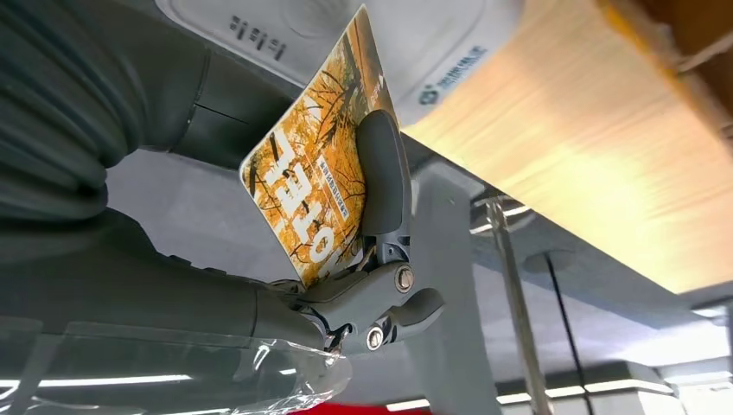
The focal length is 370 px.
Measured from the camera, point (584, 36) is 188mm away.
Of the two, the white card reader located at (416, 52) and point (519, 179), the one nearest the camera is the white card reader located at (416, 52).
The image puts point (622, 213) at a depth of 323mm.
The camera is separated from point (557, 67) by 202mm.
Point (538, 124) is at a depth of 235mm.
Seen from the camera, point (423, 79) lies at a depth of 171mm.
